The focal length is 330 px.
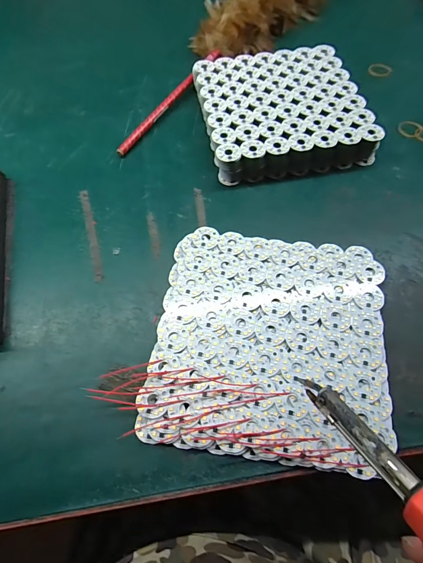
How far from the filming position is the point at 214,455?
29.3 cm

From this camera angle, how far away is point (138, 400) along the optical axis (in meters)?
0.304

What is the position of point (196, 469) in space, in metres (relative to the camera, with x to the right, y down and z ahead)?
(-0.013, 0.164, 0.289)

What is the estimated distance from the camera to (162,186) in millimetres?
441

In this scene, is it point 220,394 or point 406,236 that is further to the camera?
point 406,236

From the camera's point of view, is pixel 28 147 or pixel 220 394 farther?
pixel 28 147

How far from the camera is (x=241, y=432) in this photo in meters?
0.291

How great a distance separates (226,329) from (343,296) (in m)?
0.128

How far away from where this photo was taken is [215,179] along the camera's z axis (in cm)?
44.7

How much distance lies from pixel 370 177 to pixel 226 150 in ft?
0.647

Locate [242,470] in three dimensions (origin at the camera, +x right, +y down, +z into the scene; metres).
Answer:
(0.027, 0.164, 0.288)

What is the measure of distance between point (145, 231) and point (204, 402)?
0.702ft

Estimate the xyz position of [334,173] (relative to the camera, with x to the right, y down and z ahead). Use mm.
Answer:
(165, -146, 448)

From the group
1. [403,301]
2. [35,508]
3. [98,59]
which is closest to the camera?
[35,508]

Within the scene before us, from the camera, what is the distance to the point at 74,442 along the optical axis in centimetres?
30.1

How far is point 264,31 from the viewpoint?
55.2cm

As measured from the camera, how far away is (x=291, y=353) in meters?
0.323

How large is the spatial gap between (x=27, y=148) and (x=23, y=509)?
0.448 m

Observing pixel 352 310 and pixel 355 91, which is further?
pixel 355 91

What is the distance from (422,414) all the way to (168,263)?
29.2cm

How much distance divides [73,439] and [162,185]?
312 mm

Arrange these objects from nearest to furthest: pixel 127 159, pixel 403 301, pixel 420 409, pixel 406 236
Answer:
pixel 420 409, pixel 403 301, pixel 406 236, pixel 127 159

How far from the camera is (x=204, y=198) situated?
42.9 cm
